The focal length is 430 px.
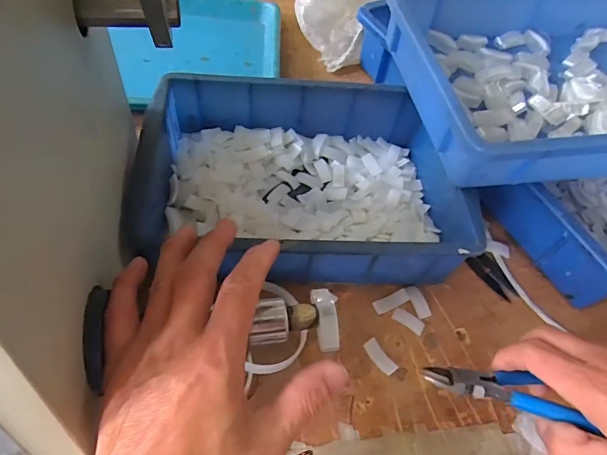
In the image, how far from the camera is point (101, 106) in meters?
0.301

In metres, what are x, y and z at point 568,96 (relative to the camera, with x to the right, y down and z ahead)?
(0.271, -0.134, 0.453)

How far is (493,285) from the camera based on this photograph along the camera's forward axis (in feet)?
1.427

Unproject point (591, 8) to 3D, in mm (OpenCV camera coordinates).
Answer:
(352, -269, 544)

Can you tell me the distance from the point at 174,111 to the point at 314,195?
17.4 centimetres

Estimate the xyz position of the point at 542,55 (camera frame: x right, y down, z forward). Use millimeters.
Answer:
(271, -196, 503)

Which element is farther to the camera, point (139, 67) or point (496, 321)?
point (139, 67)

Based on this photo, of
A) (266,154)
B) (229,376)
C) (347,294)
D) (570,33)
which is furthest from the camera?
(570,33)

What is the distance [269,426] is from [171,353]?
60 millimetres

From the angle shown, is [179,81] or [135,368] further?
[179,81]

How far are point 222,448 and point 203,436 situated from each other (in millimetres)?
10

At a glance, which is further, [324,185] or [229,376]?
[324,185]

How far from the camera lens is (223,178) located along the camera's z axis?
42.8cm

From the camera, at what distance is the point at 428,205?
446mm

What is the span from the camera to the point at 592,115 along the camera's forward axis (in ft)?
1.416

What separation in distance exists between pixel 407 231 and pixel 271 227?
131 mm

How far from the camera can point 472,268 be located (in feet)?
1.452

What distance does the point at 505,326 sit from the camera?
1.364 feet

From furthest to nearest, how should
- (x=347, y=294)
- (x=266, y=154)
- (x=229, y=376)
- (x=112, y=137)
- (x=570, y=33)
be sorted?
(x=570, y=33) > (x=266, y=154) > (x=347, y=294) > (x=112, y=137) > (x=229, y=376)

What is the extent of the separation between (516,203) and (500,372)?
0.196m

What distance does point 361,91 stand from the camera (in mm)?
461

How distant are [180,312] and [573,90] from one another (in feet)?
1.471

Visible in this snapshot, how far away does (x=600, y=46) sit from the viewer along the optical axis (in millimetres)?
530
